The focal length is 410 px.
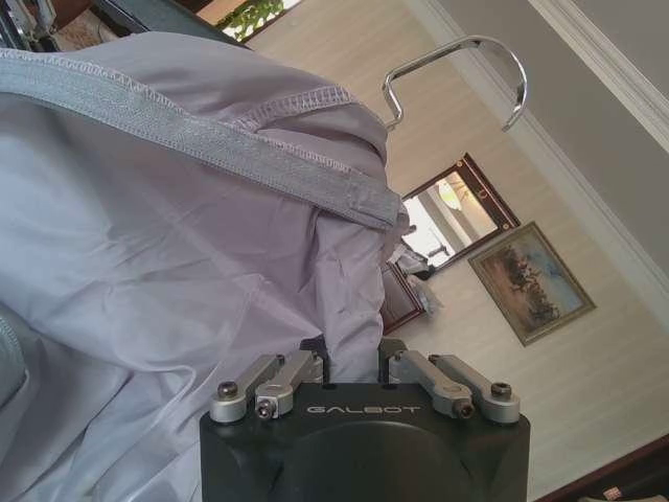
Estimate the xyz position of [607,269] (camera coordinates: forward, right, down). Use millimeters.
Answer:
(3147, 2159, 122)

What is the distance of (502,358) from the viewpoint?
323.0 cm

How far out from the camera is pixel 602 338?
3078 mm

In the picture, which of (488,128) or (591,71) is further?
(488,128)

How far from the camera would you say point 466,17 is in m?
3.464

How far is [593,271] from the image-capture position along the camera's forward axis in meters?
3.169

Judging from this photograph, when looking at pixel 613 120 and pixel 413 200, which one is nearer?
pixel 613 120

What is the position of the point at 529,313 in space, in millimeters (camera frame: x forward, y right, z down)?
(3225, 1581, 473)

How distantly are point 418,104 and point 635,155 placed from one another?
178.5 centimetres

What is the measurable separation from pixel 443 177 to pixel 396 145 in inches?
20.34

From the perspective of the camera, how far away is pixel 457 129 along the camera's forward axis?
3611 mm

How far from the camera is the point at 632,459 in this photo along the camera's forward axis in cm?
281.9

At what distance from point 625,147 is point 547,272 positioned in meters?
1.061

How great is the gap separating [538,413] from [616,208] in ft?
5.499

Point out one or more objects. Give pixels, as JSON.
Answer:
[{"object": "grey cloth", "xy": [158, 263]}, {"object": "hook", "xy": [476, 42]}]

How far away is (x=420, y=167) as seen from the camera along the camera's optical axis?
3.632m

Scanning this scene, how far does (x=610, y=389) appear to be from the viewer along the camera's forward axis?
3011 mm
